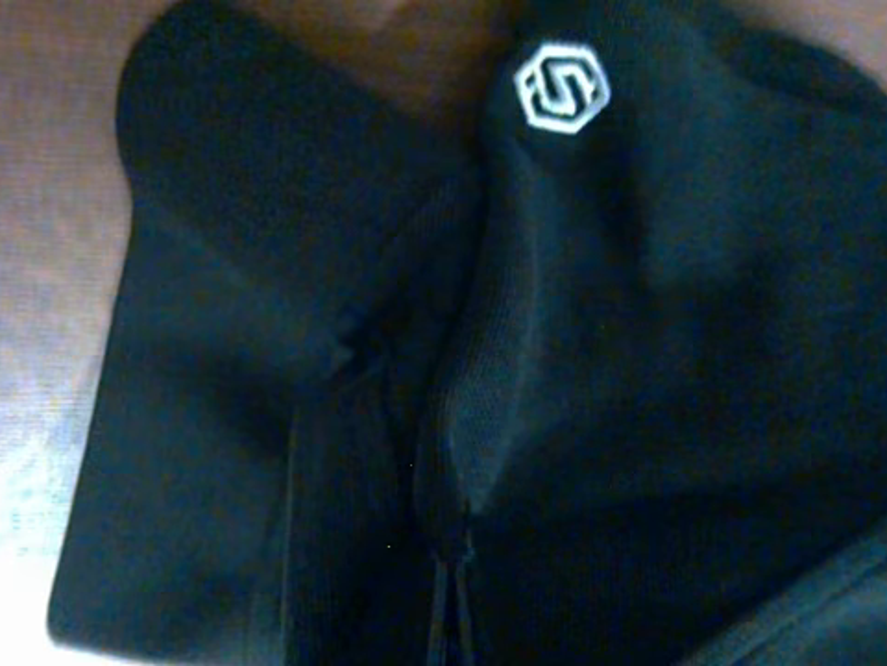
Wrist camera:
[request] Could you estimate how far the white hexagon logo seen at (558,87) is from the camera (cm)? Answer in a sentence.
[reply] The distance from the camera to the white hexagon logo seen at (558,87) is 13.9 centimeters.
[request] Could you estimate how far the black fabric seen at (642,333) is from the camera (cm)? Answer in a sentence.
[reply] The distance from the camera to the black fabric seen at (642,333) is 17.0 centimeters.
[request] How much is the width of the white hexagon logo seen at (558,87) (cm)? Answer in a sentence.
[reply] The width of the white hexagon logo seen at (558,87) is 2.1 centimeters.
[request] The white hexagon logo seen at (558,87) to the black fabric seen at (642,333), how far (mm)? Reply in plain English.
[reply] Straight-line distance, the white hexagon logo seen at (558,87) to the black fabric seen at (642,333): 71 millimeters.
